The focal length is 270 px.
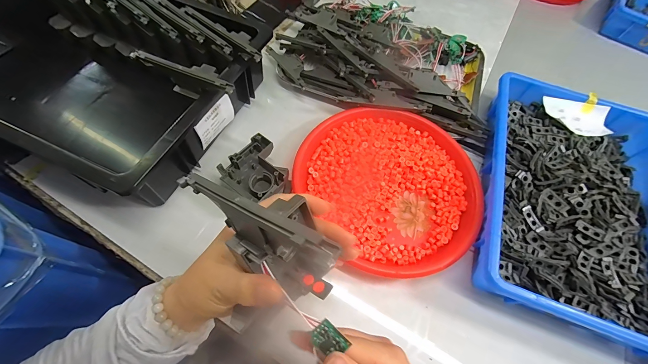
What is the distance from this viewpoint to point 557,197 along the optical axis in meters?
0.375

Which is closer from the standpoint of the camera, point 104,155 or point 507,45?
point 104,155

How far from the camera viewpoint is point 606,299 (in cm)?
33.5

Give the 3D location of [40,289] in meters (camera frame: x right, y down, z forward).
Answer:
(-0.294, 0.112, 0.282)

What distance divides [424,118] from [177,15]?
39.1 centimetres

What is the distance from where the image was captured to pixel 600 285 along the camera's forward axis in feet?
1.089

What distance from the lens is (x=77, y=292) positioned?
1.113ft

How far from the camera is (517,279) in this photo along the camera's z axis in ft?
1.088

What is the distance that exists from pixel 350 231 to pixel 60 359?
0.298 meters

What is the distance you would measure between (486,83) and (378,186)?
0.345m

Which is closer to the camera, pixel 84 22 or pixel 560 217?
pixel 560 217

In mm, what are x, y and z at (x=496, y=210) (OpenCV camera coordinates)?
(208, 35, 329)

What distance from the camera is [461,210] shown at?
380 mm

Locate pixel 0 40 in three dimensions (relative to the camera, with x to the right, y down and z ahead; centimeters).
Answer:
(-56.3, -24.8, 47.5)

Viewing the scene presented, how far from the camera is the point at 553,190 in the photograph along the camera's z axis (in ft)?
1.247

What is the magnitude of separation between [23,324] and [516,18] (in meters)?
1.008

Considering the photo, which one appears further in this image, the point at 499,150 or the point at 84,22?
the point at 84,22

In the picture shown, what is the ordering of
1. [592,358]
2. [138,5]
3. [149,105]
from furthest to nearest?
[149,105] → [138,5] → [592,358]

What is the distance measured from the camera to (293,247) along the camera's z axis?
0.639ft

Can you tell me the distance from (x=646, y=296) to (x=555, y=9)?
70.3 centimetres

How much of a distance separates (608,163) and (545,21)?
44.8cm

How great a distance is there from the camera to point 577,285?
32.5 cm

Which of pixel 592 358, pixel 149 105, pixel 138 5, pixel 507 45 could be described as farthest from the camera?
pixel 507 45
